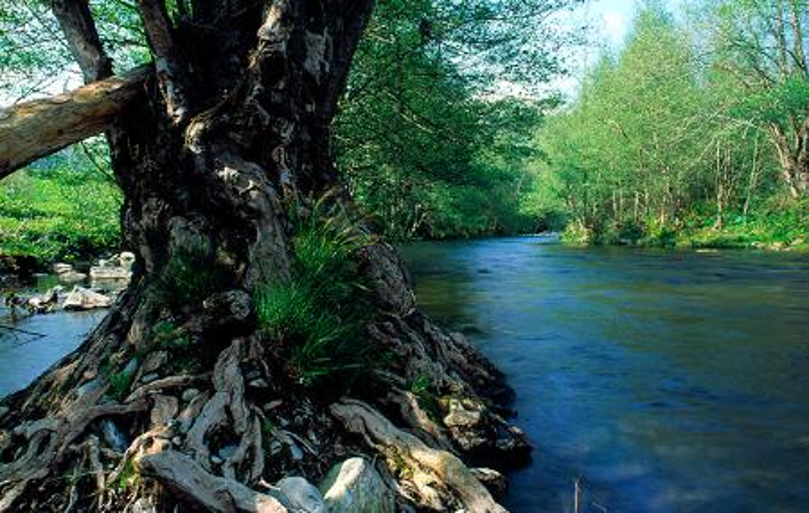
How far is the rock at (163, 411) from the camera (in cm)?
482.0
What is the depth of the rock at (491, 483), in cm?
551.2
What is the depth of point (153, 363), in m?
5.36
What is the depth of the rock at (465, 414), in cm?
619.1
